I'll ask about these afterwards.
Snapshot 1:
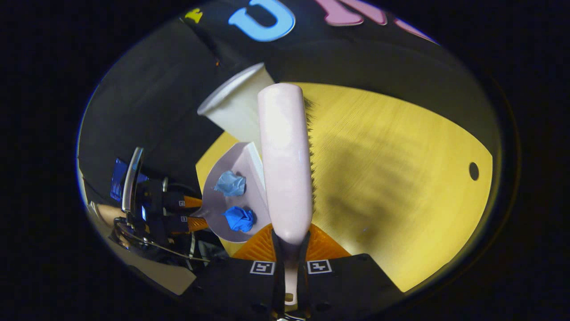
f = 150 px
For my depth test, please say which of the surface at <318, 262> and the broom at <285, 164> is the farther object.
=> the broom at <285, 164>
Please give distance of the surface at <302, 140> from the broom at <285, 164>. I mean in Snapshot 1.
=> around 2.2 centimetres
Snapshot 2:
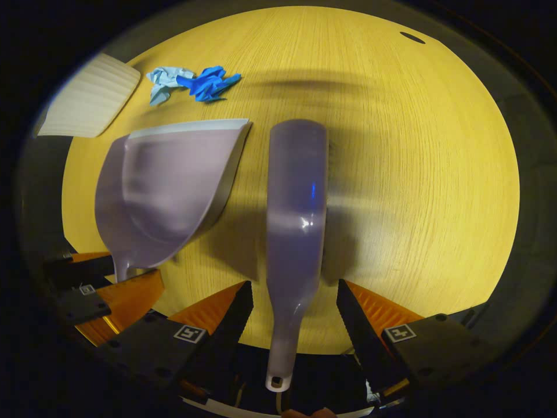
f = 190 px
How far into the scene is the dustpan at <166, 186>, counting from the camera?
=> around 18.2 centimetres
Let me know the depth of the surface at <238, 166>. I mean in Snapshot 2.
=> around 16.6 centimetres
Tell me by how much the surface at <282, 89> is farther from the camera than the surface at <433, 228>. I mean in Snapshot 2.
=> around 2.0 centimetres
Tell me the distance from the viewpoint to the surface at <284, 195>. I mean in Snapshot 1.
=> around 9.9 centimetres
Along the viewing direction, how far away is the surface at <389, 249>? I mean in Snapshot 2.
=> around 14.1 centimetres
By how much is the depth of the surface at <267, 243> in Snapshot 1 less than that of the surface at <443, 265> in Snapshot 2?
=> 3.3 centimetres
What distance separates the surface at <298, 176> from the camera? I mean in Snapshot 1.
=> around 9.8 centimetres
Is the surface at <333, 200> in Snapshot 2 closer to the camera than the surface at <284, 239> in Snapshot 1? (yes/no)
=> no
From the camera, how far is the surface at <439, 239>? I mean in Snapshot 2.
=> around 12.9 centimetres
